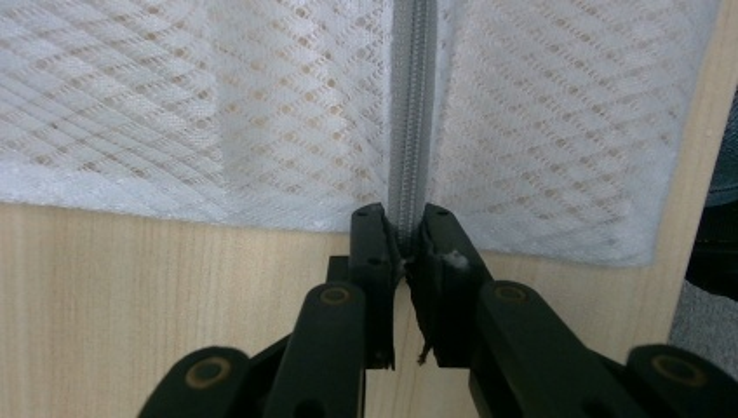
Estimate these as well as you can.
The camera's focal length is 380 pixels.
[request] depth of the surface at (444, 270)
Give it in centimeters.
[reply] 7.2cm.
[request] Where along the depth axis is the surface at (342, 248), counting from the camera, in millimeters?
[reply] The camera is 114mm from the surface at (342, 248).
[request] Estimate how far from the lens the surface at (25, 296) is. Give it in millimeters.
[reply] The depth is 115mm.
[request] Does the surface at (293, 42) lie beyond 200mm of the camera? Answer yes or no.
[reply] no
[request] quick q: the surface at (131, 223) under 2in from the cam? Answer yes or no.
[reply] no
